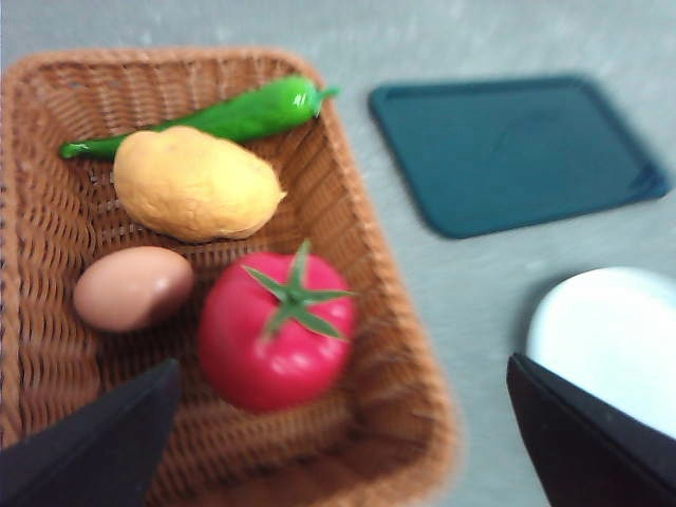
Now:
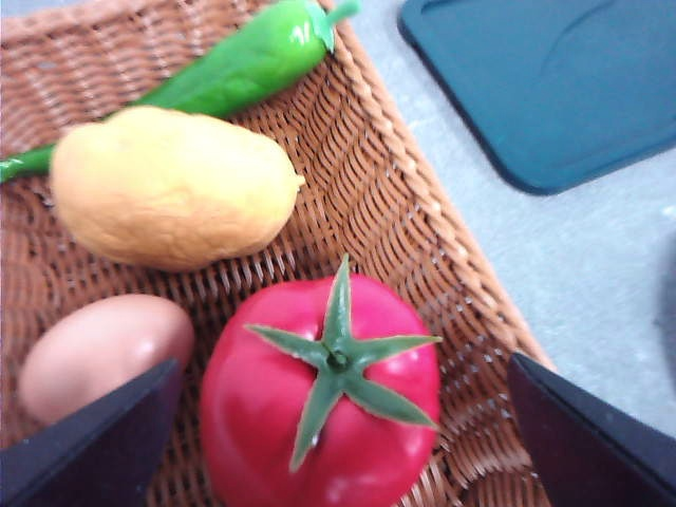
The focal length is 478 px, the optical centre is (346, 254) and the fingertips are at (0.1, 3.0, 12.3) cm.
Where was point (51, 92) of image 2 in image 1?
[111, 102]
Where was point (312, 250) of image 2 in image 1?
[281, 246]
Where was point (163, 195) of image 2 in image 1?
[194, 185]
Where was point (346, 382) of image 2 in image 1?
[295, 311]
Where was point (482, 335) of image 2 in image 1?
[382, 309]
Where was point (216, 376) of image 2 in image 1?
[216, 296]
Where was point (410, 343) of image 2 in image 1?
[337, 295]
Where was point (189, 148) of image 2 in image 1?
[215, 159]
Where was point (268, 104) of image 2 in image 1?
[265, 141]
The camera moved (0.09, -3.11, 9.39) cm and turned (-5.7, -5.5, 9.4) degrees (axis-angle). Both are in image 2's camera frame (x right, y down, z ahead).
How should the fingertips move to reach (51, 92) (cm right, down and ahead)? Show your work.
Same point in image 1: (111, 102)
Lens distortion: small
Without the rotation = (111, 102) rotated by (5.7, 5.5, -9.4) degrees = (134, 93)
Disparity in x = 134 - 51 = 83 px
Pixels from centre = 134 - 346 = -212 px
Depth = (focal length × move right - pixels from centre × move ahead) / disparity = (478 × 0.09 - (-212) × 9.39) / 83 = (43.02 - (-1990.68)) / 83 = 2033.7 / 83 = 24.5 cm
Right of the camera ≈ -15.0 cm
Down from the camera ≈ -8.2 cm
Offset = (right, down, depth) - fingertips = (-15.0, -8.2, 24.5) - (0.1, 3.0, 12.3) = (-15.1, -11.2, 12.2) cm
If I closed now, would that point be between the fingertips? no
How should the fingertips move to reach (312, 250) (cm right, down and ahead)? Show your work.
Same point in image 1: (281, 246)
Lens distortion: small
Without the rotation = (281, 246) rotated by (5.7, 5.5, -9.4) degrees = (323, 206)
Disparity in y = 206 - 250 = -44 px
Pixels from centre = 206 - 254 = -48 px
Depth = (focal length × move down - pixels from centre × move ahead) / disparity = (478 × (-3.11) - (-48) × 9.39) / (-44) = (-1486.58 - (-450.72)) / (-44) = -1035.86 / (-44) = 23.5 cm
Right of the camera = (x - centre x) × depth / focal length = (312 - 346) × 23.5 / 478 = -1.7 cm
Down from the camera = (y - centre y) × depth / focal length = (250 - 254) × 23.5 / 478 = -0.2 cm
Offset = (right, down, depth) - fingertips = (-1.7, -0.2, 23.5) - (0.1, 3.0, 12.3) = (-1.8, -3.2, 11.2) cm
If I closed now, would that point be between the fingertips? no
